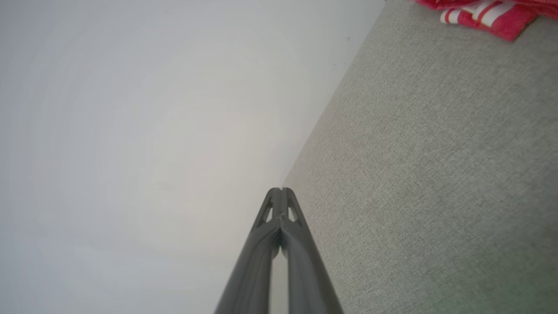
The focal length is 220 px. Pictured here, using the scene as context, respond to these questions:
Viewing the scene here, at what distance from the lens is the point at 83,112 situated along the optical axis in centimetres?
41.4

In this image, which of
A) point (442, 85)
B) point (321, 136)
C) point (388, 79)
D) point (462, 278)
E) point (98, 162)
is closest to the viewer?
point (462, 278)

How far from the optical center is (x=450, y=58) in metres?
0.168

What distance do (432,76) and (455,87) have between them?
0.028 metres

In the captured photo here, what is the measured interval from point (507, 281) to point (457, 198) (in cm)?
4.9

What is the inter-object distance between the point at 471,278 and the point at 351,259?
0.099m

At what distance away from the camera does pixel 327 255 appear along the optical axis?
237mm

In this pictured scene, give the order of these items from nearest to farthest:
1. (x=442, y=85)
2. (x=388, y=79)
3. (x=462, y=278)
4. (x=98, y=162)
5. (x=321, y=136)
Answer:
(x=462, y=278) → (x=442, y=85) → (x=388, y=79) → (x=321, y=136) → (x=98, y=162)

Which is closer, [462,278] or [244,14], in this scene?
[462,278]

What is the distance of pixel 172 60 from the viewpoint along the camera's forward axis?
0.400 meters

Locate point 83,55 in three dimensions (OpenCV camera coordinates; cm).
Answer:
(-34.9, -18.4, 37.4)

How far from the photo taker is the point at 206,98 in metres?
0.444

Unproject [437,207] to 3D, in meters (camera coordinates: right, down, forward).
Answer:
(0.109, 0.034, 0.144)

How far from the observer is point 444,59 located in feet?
0.567

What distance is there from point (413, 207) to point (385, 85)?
0.461ft

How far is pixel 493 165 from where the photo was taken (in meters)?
0.121

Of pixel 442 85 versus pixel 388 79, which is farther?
pixel 388 79

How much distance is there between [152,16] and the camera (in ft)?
1.214

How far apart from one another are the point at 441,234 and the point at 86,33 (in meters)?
0.562

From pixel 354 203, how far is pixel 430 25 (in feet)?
0.611

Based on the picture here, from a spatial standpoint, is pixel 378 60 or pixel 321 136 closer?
pixel 378 60

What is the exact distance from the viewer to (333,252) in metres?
0.230

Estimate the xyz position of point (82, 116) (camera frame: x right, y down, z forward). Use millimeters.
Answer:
(-387, -81, 417)
